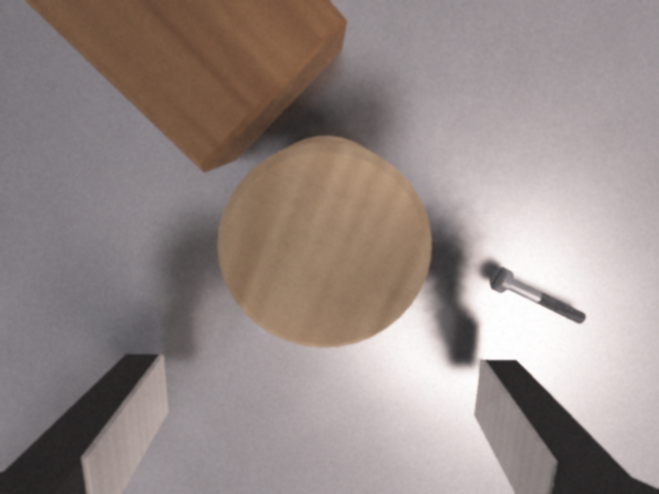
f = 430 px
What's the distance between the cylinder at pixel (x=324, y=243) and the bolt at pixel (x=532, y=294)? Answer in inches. Around 2.3 inches.
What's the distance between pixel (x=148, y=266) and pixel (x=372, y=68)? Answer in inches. Around 2.5 inches.
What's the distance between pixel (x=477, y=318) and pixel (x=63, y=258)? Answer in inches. Around 3.6 inches.
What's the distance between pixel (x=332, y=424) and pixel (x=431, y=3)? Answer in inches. Around 3.7 inches.
